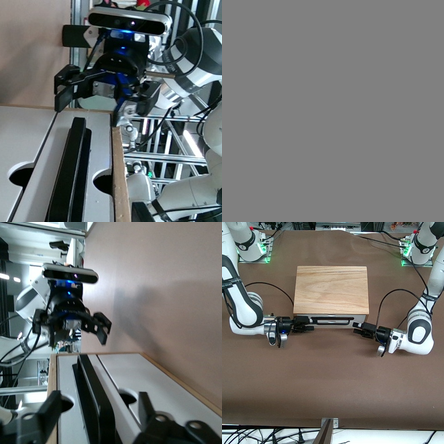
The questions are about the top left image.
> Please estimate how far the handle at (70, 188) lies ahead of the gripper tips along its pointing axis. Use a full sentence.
To be level with the handle at (70, 188), the gripper must still advance 34 millimetres.
